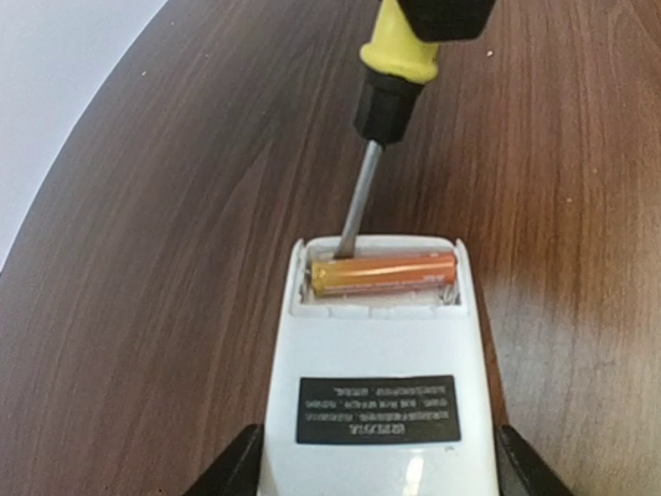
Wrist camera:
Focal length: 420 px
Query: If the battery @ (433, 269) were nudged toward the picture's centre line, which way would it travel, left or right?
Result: Left.
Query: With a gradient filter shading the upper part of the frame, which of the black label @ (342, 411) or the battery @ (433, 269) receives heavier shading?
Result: The battery.
